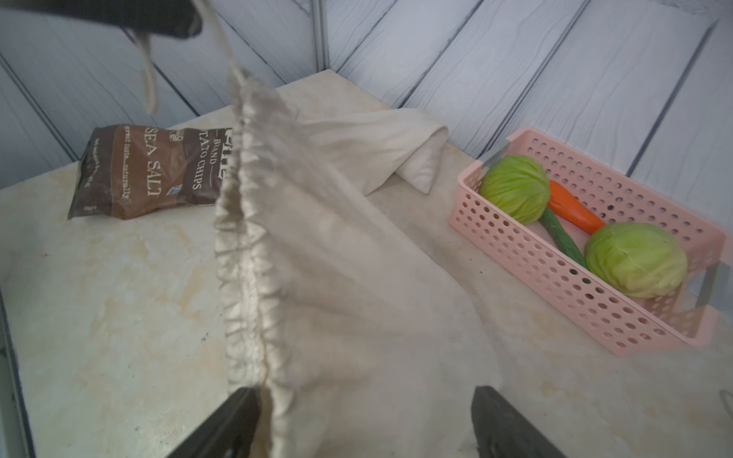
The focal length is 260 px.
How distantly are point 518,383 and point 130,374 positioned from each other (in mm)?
428

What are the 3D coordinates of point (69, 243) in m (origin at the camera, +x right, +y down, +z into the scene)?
(-0.418, 0.019, 0.357)

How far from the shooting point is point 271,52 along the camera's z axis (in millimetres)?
621

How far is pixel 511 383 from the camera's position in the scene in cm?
28.4

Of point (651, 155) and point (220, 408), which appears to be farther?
point (651, 155)

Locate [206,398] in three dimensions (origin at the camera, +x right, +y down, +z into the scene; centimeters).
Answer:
(-16.8, 16.5, 26.0)

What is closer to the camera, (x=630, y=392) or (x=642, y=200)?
(x=630, y=392)

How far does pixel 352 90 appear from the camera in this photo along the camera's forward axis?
2.094ft

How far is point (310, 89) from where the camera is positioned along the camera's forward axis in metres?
0.632

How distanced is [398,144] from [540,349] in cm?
32.2

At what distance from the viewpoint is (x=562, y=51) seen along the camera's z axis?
1.283ft

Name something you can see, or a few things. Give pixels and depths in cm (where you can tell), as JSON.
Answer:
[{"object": "brown chips bag", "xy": [146, 170], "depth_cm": 39.8}, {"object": "hem", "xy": [254, 199]}]

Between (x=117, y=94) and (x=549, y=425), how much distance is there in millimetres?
807

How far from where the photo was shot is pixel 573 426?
26.3 cm

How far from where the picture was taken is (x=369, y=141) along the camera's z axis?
16.26 inches

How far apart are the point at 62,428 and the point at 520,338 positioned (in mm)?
497

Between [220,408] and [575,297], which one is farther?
[575,297]

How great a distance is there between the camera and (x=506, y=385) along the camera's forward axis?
0.925 feet
